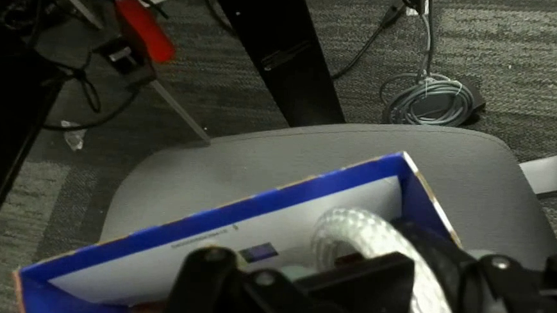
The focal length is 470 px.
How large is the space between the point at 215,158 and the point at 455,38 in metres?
0.793

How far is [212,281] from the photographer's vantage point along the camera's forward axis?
111 millimetres

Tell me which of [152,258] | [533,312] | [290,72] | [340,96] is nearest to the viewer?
[533,312]

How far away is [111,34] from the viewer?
30.4cm

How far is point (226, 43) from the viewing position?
3.864 ft

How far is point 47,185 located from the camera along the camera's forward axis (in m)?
1.132

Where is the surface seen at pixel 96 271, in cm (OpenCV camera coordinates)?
(-7.7, 4.9, 20.4)

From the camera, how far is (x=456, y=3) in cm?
107.9

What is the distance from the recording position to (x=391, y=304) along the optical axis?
0.123m

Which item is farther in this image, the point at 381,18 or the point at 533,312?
the point at 381,18

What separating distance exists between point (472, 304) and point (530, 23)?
3.477ft

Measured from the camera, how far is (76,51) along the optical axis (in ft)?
4.253

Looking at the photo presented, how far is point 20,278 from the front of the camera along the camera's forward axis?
0.637 ft

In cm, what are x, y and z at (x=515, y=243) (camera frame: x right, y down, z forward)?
(18.9, 6.9, 35.9)

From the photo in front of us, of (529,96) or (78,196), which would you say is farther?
(78,196)

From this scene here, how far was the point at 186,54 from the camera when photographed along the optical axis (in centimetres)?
119.6

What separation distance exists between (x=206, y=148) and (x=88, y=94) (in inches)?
34.32

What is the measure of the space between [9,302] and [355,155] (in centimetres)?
95.0

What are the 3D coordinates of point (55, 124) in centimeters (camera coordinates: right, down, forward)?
(-54.6, -7.7, 121.1)

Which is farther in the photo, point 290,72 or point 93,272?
point 290,72

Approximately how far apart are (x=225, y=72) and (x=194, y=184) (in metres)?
0.734

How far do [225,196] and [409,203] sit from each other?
0.264 metres

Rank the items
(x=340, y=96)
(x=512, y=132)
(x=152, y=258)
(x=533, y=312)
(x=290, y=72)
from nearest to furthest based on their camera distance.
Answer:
(x=533, y=312), (x=152, y=258), (x=290, y=72), (x=512, y=132), (x=340, y=96)
